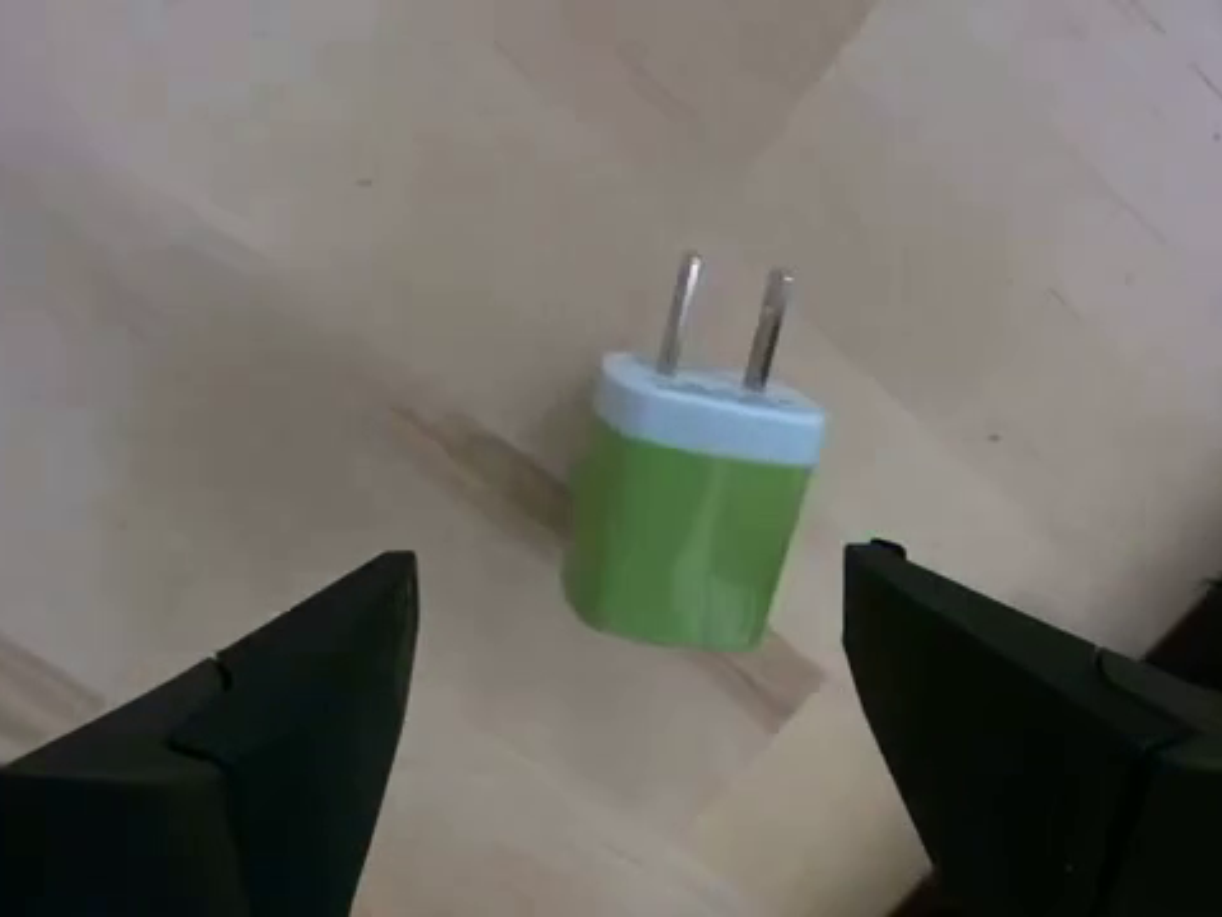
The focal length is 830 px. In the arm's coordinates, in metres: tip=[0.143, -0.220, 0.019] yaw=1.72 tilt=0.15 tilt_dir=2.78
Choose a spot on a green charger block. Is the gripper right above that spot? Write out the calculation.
Green charger block: pixel (691, 520)
Going straight down, the gripper lands at: (640, 566)
Gap right in the image ~ 0.007 m
Gap up in the image ~ 0.007 m
Image right, in the arm's axes = (cos(yaw), sin(yaw)) = (cos(1.72), sin(1.72)) = (-0.149, 0.989)
Image up, in the arm's axes = (-sin(yaw), cos(yaw)) = (-0.989, -0.149)
Move = gap right * image right + gap up * image up = 0.007 * (-0.149, 0.989) + 0.007 * (-0.989, -0.149) = (-0.008, 0.006) m
Goal = tip + move = (0.143, -0.220) + (-0.008, 0.006) = (0.135, -0.214) m
Length of the move = sqrt((-0.008)**2 + 0.006**2) = 0.010 m
Lined up (within 0.02 m)? 0.010 < 0.02, so yes
